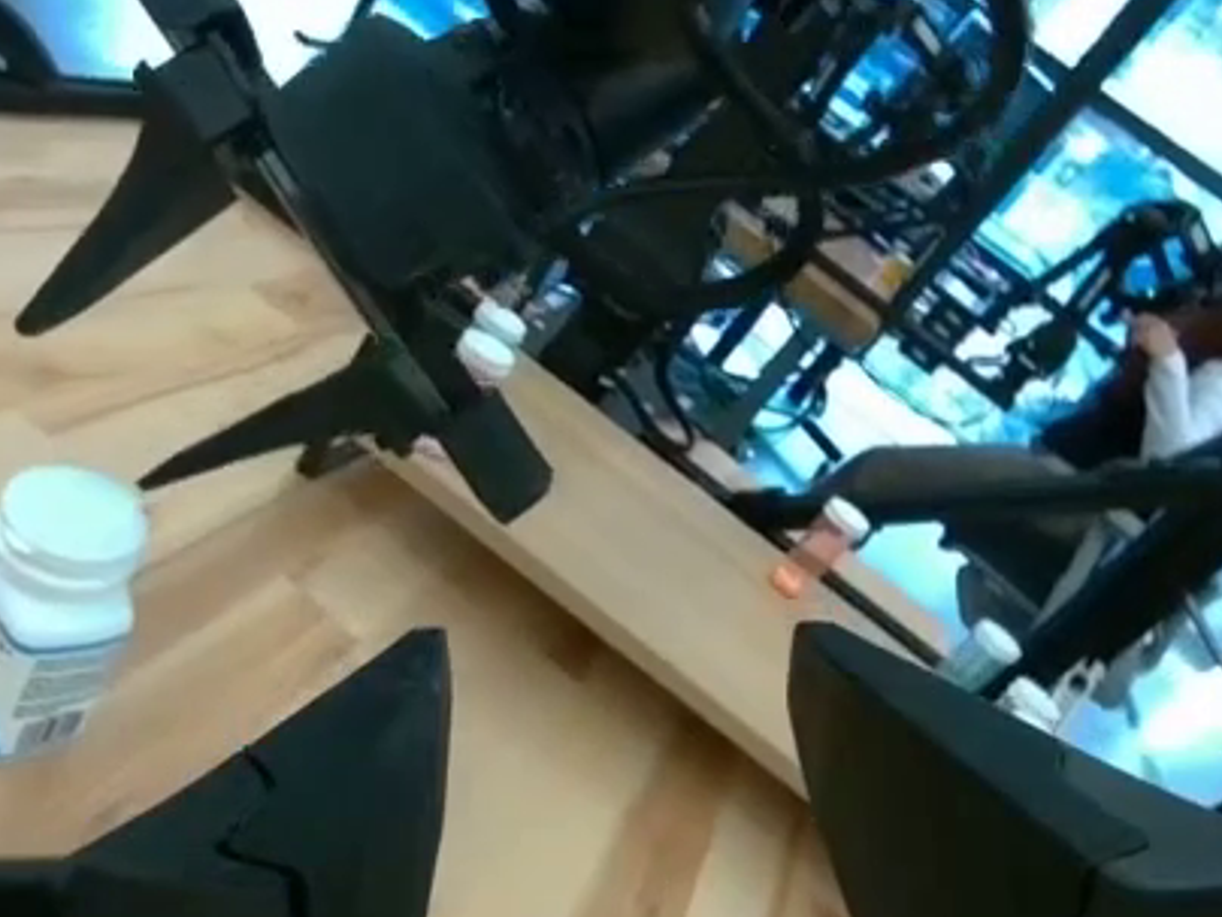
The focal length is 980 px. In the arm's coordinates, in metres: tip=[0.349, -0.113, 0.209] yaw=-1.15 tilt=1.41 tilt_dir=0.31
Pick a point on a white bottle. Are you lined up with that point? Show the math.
White bottle: at (31, 624)
Going straight down, the gripper lands: below the image
Gap right in the image ≈ -0.069 m
Gap up in the image ≈ 0.124 m
Image right, in the arm's axes = (cos(yaw), sin(yaw)) = (cos(-1.15), sin(-1.15)) = (0.408, -0.913)
Image up, in the arm's axes = (-sin(yaw), cos(yaw)) = (0.913, 0.408)
Move = gap right * image right + gap up * image up = -0.069 * (0.408, -0.913) + 0.124 * (0.913, 0.408) = (0.085, 0.114) m
Target = tip + move = (0.349, -0.113) + (0.085, 0.114) = (0.434, 0.001) m
Distance to move = sqrt(0.085^2 + 0.114^2) = 0.142 m
Lined up (within 0.02 m)? 0.142 >= 0.02, so no
